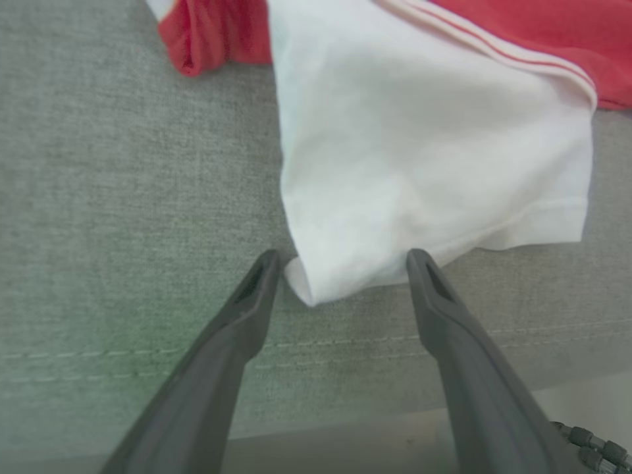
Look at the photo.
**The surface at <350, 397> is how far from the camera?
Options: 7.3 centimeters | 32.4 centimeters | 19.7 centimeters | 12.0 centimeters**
12.0 centimeters

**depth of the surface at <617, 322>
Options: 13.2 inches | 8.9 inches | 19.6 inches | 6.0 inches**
6.0 inches

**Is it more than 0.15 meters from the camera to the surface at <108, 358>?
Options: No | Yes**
No

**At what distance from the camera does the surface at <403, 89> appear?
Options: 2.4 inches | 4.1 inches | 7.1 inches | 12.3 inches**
4.1 inches

